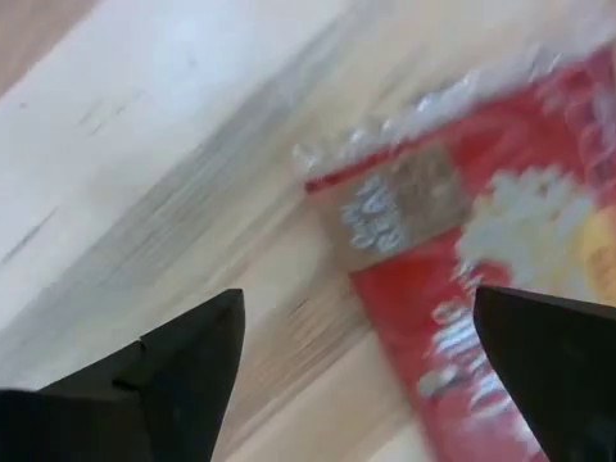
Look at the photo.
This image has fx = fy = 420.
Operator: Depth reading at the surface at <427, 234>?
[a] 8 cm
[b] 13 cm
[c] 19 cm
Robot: b
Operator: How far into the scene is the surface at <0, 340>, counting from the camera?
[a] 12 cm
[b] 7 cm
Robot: a
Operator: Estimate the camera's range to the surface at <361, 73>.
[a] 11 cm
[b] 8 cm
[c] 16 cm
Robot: a
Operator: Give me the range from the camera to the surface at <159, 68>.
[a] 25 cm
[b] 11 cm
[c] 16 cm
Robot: b
